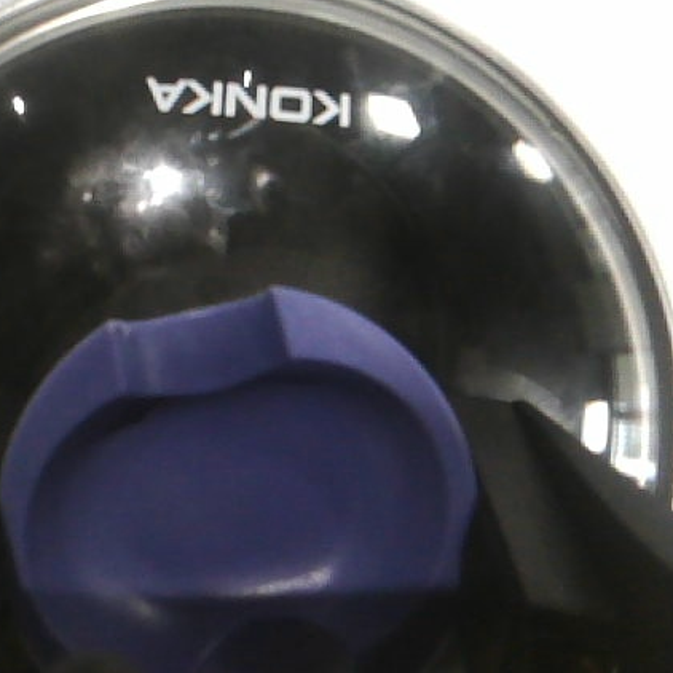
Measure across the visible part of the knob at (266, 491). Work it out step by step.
True size: about 5.4 cm
Opposite edges: (11, 546), (469, 449)
Size in the image = sqrt((469 - 11)^2 + (546 - 449)^2) = 468 px
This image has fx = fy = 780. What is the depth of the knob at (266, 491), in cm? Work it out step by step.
Depth = focal length * true size / size in the image = 780 * 5.4 / 468 = 9.0 cm
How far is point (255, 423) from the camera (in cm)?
9.1
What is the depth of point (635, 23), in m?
0.240
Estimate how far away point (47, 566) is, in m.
0.088
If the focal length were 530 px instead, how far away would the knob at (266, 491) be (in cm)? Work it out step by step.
Depth = focal length * true size / size in the image = 530 * 5.4 / 468 = 6.1 cm
